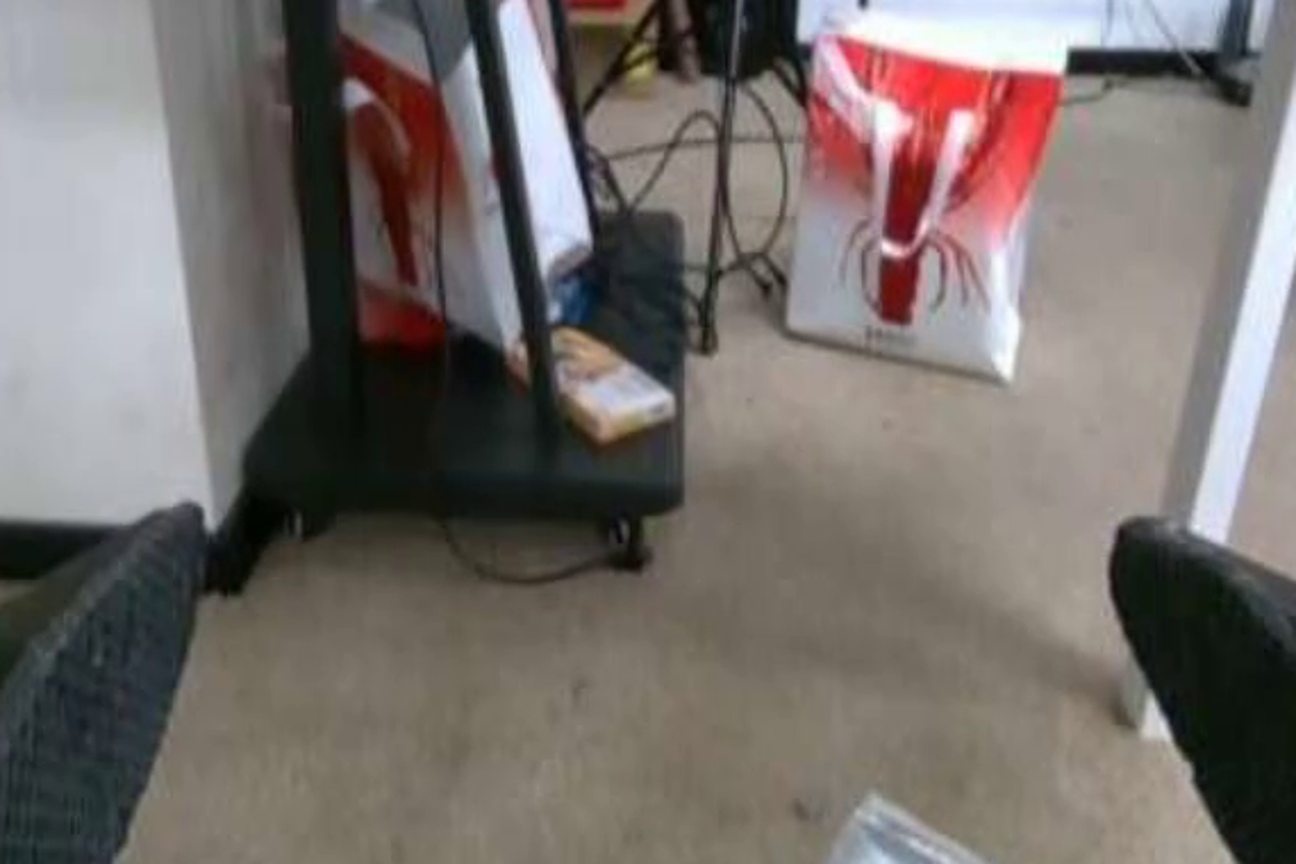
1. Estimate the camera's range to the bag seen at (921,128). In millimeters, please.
1338 mm
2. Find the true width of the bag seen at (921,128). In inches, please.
10.7 in
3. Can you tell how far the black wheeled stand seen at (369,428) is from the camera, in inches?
43.9 in
